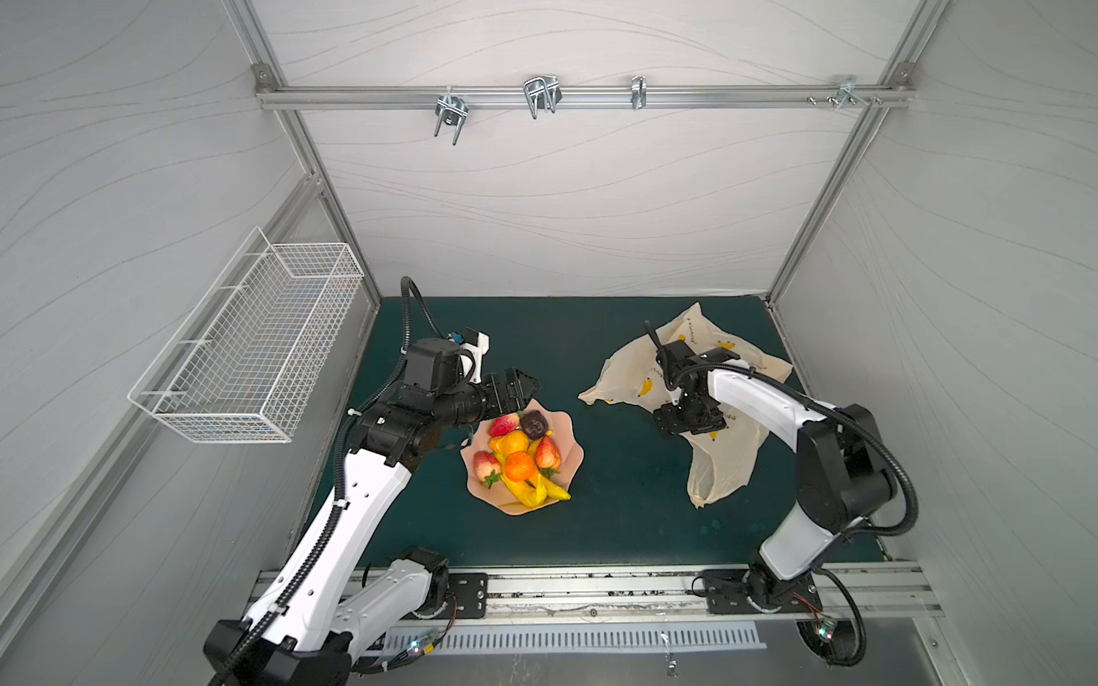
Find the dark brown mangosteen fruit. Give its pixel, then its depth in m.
(534, 425), 0.896 m
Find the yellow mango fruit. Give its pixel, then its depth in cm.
(516, 442), 87.9 cm
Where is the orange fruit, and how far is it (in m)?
(519, 466), 0.830 m
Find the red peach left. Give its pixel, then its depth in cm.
(487, 467), 83.9 cm
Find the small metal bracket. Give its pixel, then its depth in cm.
(639, 95), 80.1 cm
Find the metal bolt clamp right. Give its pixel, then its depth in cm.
(846, 94), 79.1 cm
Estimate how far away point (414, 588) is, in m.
0.606
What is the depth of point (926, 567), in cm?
78.2
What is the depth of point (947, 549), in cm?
73.1
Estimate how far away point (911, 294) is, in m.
0.804
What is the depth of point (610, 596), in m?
0.763
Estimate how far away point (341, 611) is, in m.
0.492
